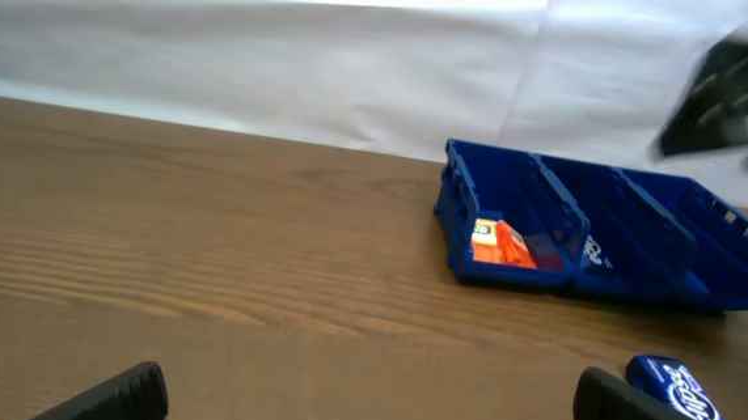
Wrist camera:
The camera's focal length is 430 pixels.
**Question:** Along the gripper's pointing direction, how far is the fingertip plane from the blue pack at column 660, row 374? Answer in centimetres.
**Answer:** 16.9 cm

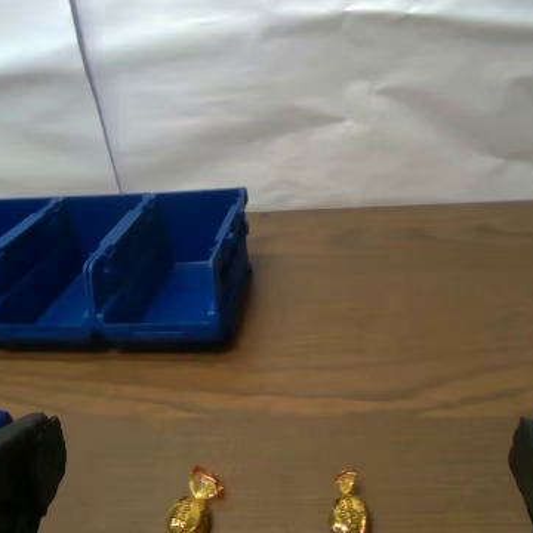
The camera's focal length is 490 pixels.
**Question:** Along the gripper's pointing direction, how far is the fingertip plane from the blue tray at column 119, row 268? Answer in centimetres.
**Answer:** 27.3 cm

